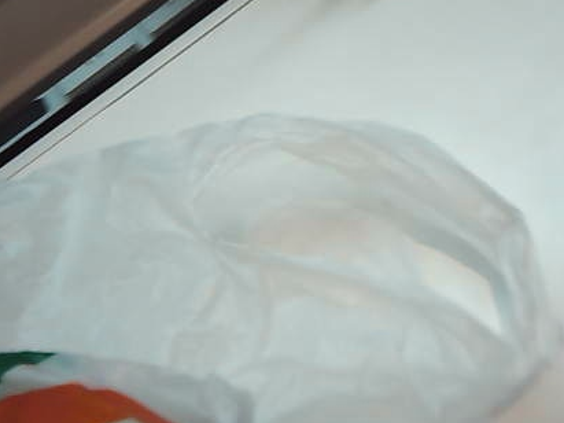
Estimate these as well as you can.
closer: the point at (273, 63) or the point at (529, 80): the point at (529, 80)
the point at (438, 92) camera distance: 30.6 cm
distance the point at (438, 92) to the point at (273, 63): 10.5 cm
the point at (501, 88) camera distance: 29.2 cm
